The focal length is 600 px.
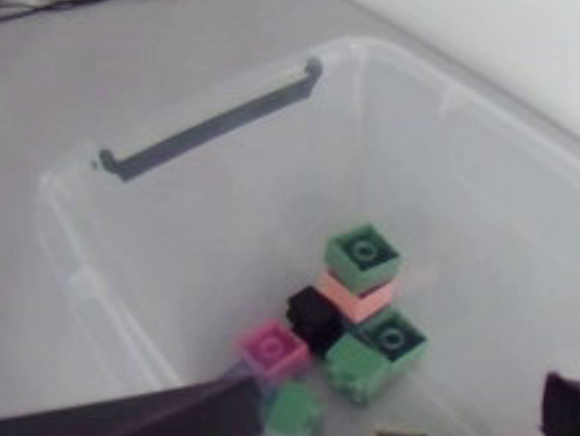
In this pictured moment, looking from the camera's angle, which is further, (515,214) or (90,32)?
(90,32)

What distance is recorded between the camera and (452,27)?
24.10 inches

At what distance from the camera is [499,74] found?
1.909 ft

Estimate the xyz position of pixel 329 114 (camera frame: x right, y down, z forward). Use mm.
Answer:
(20, -55, 313)

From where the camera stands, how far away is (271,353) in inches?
13.96

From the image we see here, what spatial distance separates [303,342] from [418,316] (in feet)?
0.25

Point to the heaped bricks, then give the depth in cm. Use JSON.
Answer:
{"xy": [363, 253], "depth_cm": 34.8}

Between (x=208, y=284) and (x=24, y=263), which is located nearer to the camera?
(x=208, y=284)

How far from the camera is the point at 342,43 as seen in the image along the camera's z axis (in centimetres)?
29.8

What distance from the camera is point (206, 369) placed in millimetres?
375

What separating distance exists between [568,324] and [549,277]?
0.03 m

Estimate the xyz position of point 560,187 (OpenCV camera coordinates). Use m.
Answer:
(0.109, -0.013, 0.226)

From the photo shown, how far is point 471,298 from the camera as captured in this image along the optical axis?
31.0 centimetres

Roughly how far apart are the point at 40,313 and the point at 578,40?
1.651 feet

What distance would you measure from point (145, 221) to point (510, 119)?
0.18 meters

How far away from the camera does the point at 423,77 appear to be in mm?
272

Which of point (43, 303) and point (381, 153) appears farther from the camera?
point (43, 303)

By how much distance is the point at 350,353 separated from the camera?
1.092 feet
